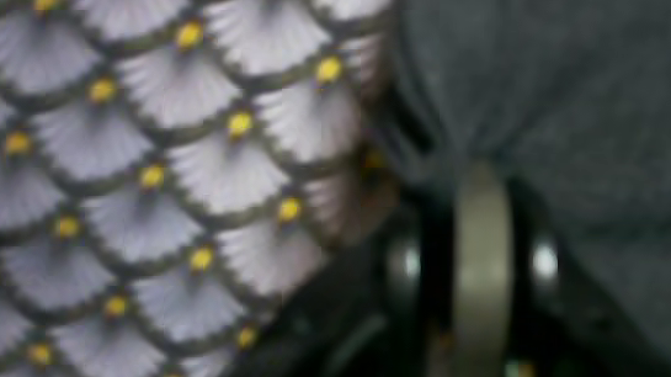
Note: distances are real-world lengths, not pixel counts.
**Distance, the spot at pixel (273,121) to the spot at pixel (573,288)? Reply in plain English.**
From the spot at pixel (273,121) to the spot at pixel (573,288) it is 11.9 cm.

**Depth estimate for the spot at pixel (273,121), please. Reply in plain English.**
Measured from the camera, the spot at pixel (273,121) is 19.2 cm away.

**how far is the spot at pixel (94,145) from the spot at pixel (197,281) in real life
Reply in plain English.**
As the crow flies, the spot at pixel (197,281) to the spot at pixel (94,145) is 4.6 cm.

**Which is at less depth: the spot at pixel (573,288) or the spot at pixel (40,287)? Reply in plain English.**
Comparing the spot at pixel (573,288) with the spot at pixel (40,287), the nearer to the camera is the spot at pixel (573,288).

